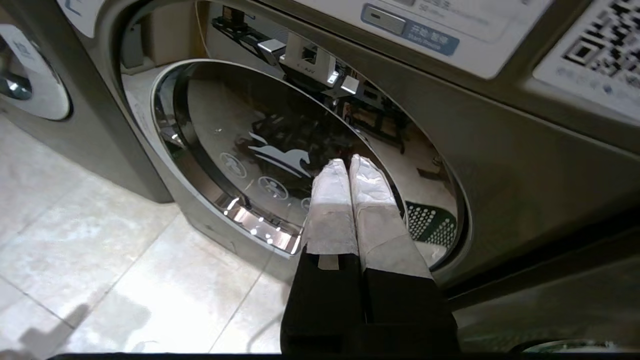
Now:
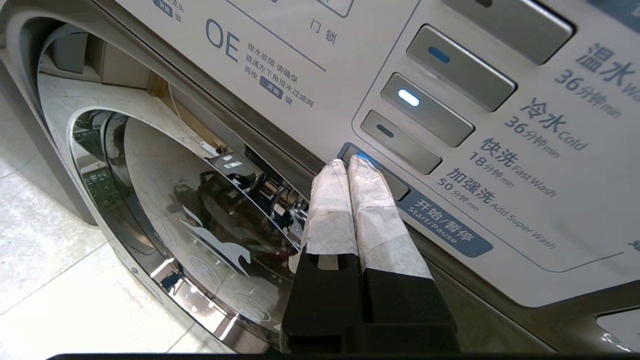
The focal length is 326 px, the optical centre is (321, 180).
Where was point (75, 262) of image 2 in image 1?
[157, 234]
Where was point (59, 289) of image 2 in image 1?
[152, 257]
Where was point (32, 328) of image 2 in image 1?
[142, 288]
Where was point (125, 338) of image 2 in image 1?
[214, 286]
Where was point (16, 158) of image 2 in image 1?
[91, 156]
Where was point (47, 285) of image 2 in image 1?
[142, 256]
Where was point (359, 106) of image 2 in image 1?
out of view
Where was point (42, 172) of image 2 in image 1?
[116, 161]
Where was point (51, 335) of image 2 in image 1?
[158, 292]
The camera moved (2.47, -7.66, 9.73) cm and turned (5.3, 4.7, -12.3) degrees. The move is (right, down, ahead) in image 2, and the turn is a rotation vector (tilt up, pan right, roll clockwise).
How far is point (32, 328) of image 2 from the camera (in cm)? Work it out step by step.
Same point in image 1: (142, 288)
Lens distortion: small
With the camera's turn undone = (142, 288) rotated by (-5.3, -4.7, 12.3) degrees = (75, 281)
Disparity in y = 281 − 328 = -47 px
Pixels from centre = 281 − 180 = 101 px
Depth = (focal length × move down − pixels from centre × move ahead) ÷ disparity = (326 × (-7.66) − 101 × 9.73) ÷ (-47) = (-2497.16 − 982.73) ÷ (-47) = -3479.89 ÷ (-47) = 74.0 cm
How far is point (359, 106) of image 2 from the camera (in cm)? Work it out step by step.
Same point in image 1: out of view, so can't triangulate
Estimated depth ≈ 11.2 cm
